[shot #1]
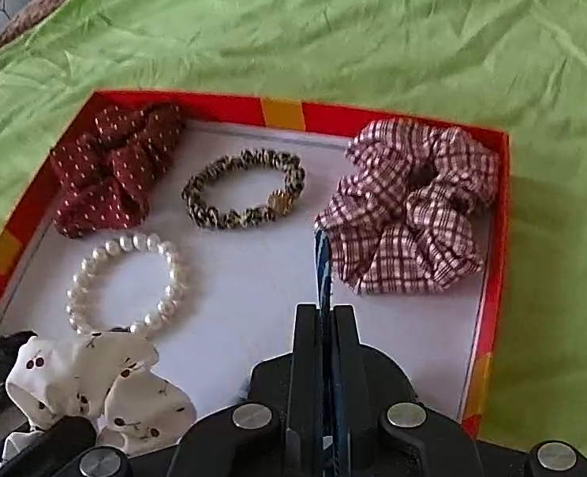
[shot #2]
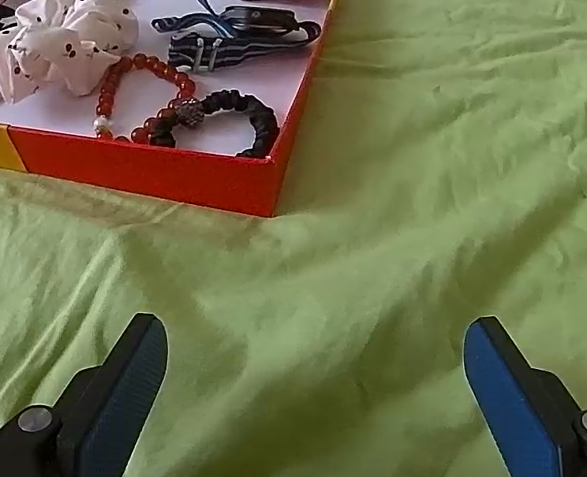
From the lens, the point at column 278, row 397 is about 14.0 centimeters away.
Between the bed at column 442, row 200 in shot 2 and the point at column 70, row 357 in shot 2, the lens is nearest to the point at column 70, row 357 in shot 2.
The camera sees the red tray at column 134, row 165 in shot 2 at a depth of 17.8 centimeters.
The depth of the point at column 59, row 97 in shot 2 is 22.3 centimeters.
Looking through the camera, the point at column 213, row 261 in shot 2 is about 16.9 centimeters away.
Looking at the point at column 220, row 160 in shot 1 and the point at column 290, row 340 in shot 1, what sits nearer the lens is the point at column 290, row 340 in shot 1.
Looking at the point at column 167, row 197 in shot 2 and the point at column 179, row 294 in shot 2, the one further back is the point at column 167, row 197 in shot 2.
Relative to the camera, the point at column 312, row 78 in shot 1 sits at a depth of 30.3 centimeters.
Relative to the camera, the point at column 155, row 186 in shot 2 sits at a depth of 18.6 centimeters.
